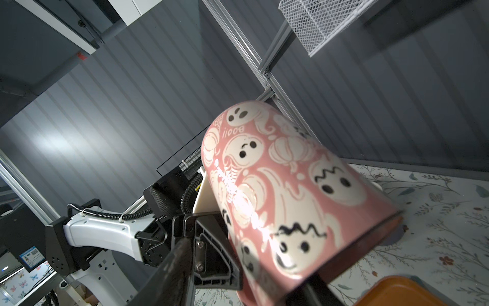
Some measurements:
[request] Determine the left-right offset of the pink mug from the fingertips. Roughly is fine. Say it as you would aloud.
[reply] Nineteen millimetres to the right
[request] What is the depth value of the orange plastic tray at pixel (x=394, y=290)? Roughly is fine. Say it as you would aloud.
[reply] Two hundred sixty-seven millimetres
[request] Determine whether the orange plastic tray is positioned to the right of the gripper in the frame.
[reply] Yes
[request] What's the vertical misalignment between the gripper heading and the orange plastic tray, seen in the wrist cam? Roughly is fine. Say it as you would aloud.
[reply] Two hundred seventeen millimetres down
